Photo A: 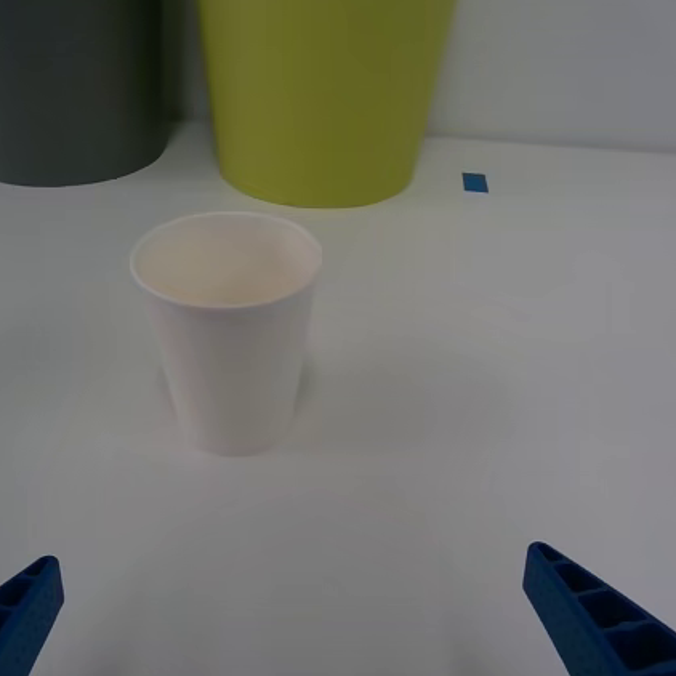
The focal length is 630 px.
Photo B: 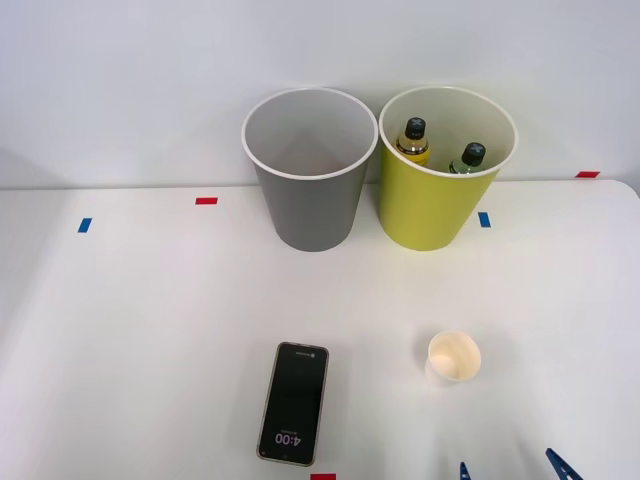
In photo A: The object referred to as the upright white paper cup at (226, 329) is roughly 3.8 inches long.
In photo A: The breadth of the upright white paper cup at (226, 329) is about 2.4 inches.
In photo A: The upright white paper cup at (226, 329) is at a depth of 8.4 inches.
